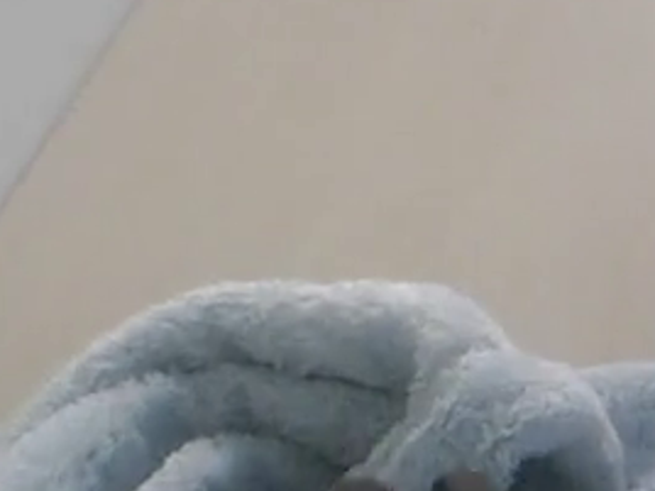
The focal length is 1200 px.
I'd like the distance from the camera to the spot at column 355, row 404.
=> 19.0 cm.
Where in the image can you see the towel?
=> column 243, row 404
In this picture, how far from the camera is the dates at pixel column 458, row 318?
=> This photo doesn't show any dates.
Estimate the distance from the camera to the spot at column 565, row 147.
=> 29.8 cm.
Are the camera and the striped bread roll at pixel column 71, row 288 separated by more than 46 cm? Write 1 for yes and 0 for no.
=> This photo doesn't show any striped bread roll.
